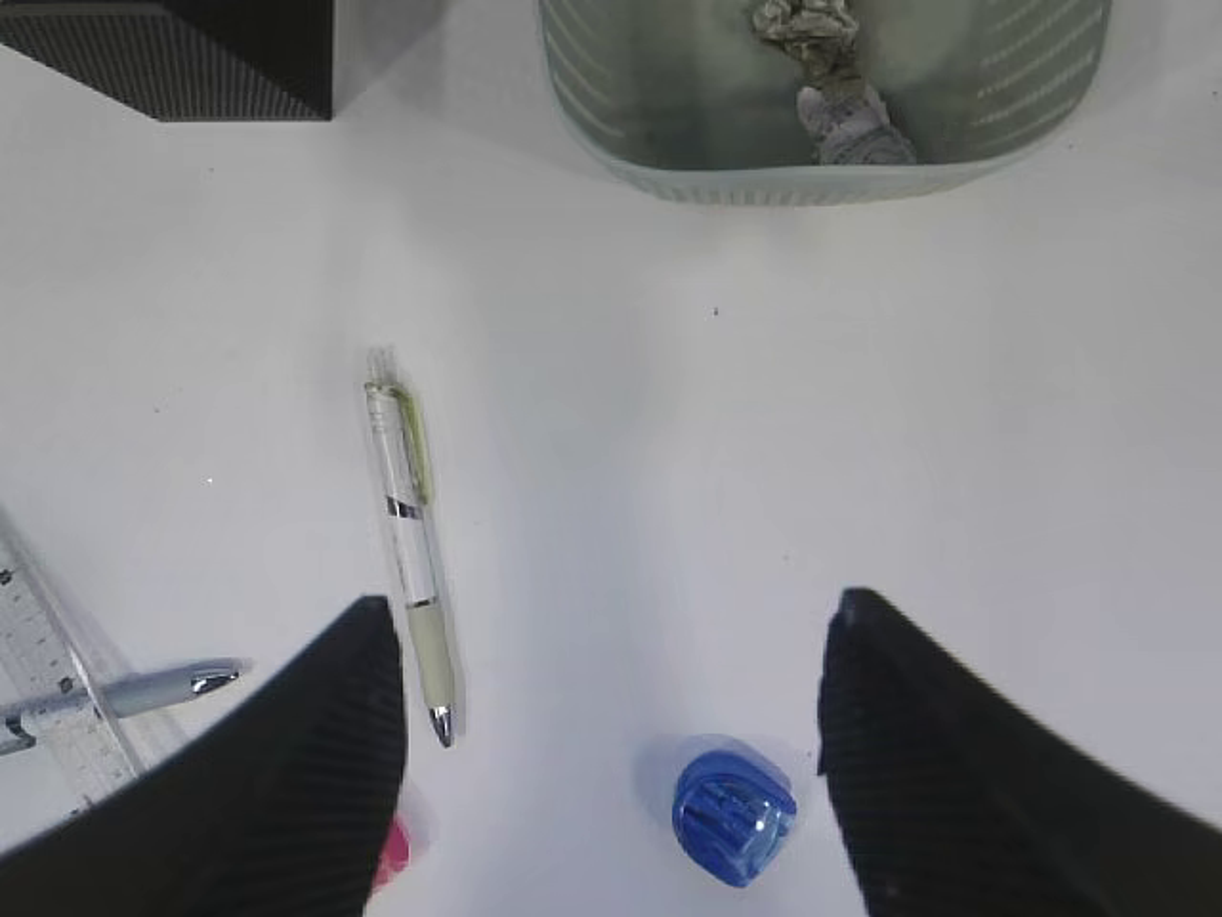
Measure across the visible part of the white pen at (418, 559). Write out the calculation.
Physical size ≈ 15.0 cm
Edges: (383, 350), (450, 746)
Apparent size = sqrt((450 - 383)^2 + (746 - 350)^2) = 402 px
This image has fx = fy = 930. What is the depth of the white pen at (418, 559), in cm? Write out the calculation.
Distance from the camera = focal length * physical size / apparent size = 930 * 15.0 / 402 = 34.7 cm
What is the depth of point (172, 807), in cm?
7.4
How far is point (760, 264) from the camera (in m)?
0.34
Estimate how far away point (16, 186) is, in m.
0.38
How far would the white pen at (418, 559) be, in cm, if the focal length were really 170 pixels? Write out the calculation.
Distance from the camera = focal length * physical size / apparent size = 170 * 15.0 / 402 = 6.3 cm
